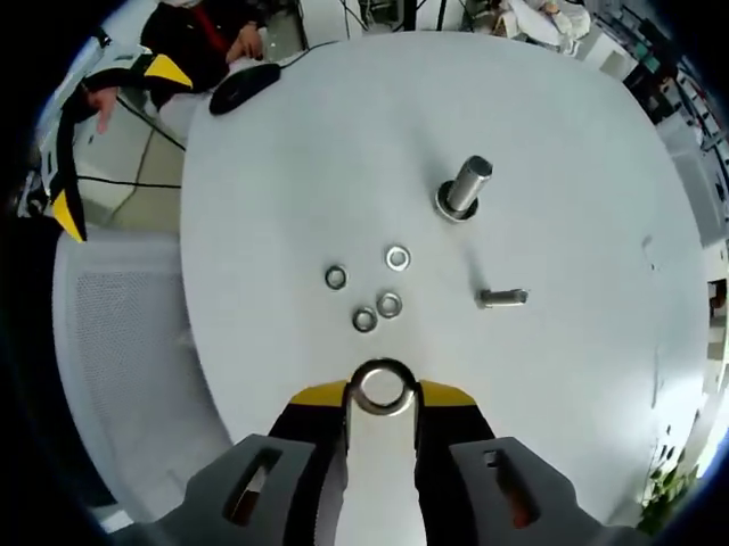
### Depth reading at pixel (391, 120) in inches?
8.1 inches

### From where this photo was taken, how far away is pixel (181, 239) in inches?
8.0 inches

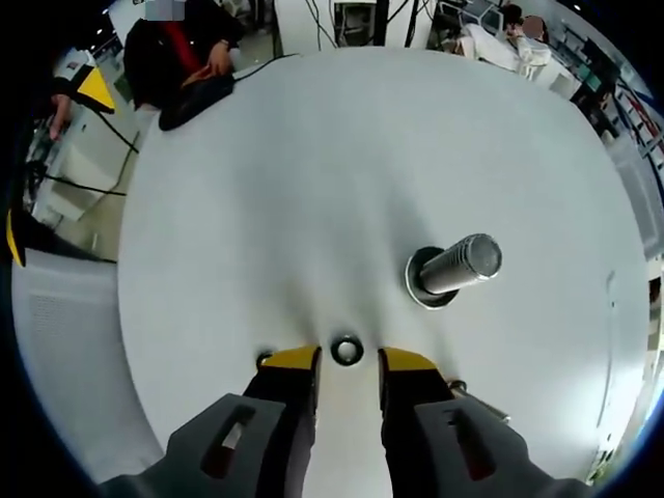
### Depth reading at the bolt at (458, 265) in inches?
3.0 inches

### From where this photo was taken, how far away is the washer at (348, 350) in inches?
4.8 inches

